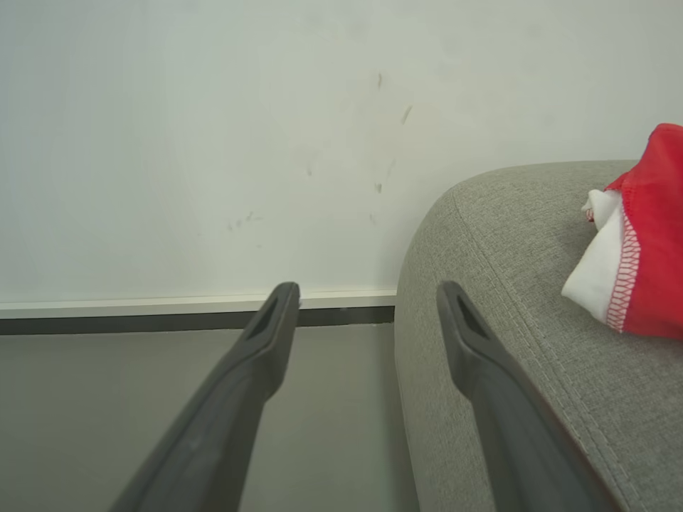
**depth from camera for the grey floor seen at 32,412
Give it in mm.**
It's 490 millimeters away.

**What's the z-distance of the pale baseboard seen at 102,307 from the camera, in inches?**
The camera is 22.0 inches from the pale baseboard seen at 102,307.

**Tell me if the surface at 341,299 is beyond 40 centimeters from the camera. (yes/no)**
Yes.

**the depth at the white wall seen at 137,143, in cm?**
It's about 43.5 centimeters away.

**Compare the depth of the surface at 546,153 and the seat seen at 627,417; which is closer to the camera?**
Should be the seat seen at 627,417.

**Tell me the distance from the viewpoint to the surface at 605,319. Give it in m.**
I'd estimate 0.127 meters.

